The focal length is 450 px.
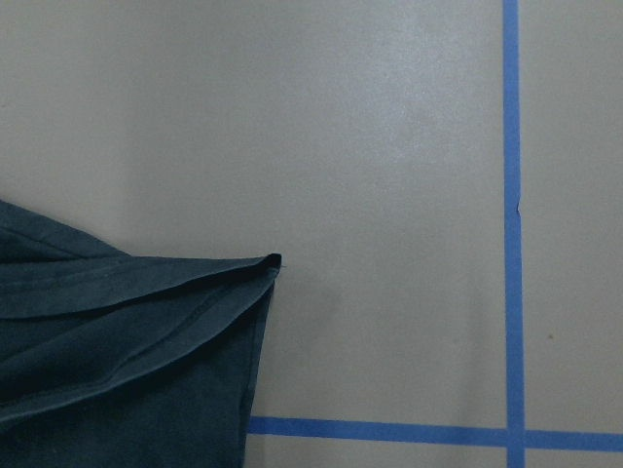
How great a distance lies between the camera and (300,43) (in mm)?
292

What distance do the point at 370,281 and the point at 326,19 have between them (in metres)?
0.172

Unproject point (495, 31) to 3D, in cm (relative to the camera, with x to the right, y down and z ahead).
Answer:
(11.8, -13.0, 29.0)

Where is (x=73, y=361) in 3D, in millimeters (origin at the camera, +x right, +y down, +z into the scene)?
(-133, 72, 250)

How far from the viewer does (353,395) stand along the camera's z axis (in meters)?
0.258

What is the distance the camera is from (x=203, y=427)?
0.818 feet

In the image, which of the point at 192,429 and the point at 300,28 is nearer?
the point at 192,429

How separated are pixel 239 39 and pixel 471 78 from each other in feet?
0.496

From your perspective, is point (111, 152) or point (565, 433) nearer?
point (565, 433)

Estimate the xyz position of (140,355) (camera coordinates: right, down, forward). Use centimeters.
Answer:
(-9.6, 6.9, 25.2)

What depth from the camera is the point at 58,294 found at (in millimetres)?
266

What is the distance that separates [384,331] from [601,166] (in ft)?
0.548

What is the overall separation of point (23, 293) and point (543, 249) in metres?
0.311

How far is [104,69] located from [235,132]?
96 millimetres

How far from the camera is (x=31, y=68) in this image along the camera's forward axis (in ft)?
0.960

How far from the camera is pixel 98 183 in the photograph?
0.919ft

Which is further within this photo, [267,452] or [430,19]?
[430,19]

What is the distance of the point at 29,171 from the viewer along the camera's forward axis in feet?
0.927

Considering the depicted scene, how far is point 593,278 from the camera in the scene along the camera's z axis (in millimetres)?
265

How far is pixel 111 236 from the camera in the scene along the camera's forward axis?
276mm

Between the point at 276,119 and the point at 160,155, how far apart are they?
7.7 centimetres
